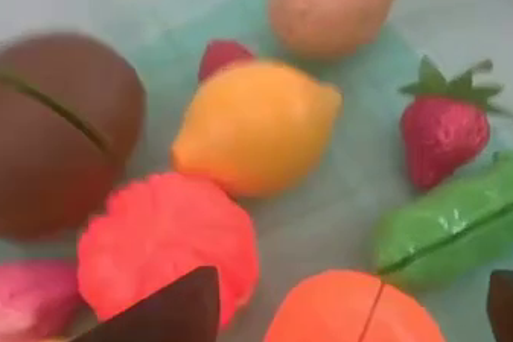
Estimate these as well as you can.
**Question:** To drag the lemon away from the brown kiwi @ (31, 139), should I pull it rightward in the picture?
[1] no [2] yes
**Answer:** 2

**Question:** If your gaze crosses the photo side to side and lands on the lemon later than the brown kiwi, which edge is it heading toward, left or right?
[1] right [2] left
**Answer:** 1

